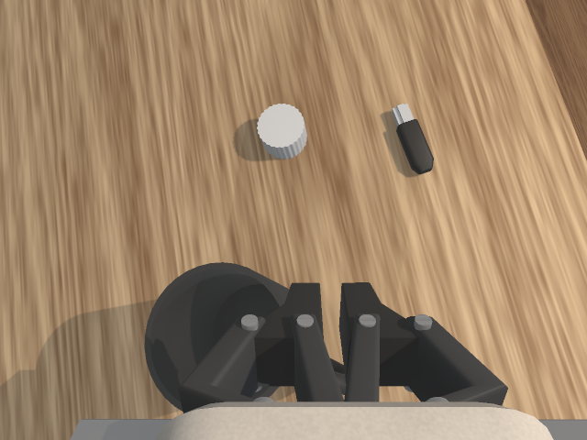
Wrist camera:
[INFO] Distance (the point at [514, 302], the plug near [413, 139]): 5.1 in
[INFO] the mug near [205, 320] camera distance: 11.4 in
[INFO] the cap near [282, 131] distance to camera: 12.4 in
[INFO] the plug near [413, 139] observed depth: 12.3 in
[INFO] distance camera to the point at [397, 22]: 13.7 in
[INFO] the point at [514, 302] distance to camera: 11.5 in
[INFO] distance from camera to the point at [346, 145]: 13.0 in
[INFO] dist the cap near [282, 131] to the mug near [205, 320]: 5.6 in
